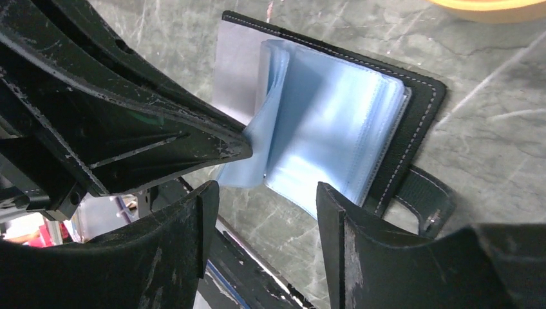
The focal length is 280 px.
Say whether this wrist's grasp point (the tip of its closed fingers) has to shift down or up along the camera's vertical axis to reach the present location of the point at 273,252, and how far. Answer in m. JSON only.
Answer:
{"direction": "down", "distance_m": 0.062}

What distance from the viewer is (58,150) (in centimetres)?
12.4

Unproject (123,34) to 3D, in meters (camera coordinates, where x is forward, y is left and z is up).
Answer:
(0.340, 0.189, 0.146)

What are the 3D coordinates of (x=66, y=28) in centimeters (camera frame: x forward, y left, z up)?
(11.3, 8.7, 5.1)

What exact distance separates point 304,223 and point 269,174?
43 millimetres

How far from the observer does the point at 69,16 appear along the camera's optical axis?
0.373 feet

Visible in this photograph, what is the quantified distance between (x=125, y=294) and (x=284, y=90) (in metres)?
0.14

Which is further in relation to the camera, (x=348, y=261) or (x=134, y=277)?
(x=348, y=261)

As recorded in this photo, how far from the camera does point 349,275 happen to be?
82mm

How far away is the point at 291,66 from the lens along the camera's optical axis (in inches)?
6.57

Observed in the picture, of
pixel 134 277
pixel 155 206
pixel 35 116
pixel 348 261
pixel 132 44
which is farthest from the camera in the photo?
pixel 155 206

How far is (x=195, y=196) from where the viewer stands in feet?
0.39

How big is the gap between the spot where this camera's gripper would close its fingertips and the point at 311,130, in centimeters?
4.5

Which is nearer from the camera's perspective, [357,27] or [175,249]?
[175,249]

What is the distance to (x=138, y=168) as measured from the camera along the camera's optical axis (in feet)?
0.51

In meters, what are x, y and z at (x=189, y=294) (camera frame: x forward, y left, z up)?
(0.101, 0.032, -0.051)

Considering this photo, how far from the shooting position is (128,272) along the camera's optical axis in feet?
0.20

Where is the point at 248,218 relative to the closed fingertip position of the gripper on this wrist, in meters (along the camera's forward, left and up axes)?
(0.094, 0.020, -0.038)

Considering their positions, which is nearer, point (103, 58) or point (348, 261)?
point (348, 261)

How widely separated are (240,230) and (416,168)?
168mm

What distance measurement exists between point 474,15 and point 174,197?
32.1 centimetres

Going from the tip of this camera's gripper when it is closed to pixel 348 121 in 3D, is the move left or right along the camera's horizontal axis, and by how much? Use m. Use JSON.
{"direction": "right", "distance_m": 0.043}

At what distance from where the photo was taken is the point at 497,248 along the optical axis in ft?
0.10

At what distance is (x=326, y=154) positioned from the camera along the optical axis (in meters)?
0.16

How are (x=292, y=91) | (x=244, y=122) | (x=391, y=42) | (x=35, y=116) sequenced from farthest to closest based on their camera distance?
(x=244, y=122) > (x=292, y=91) > (x=391, y=42) > (x=35, y=116)

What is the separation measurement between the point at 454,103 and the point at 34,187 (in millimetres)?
191
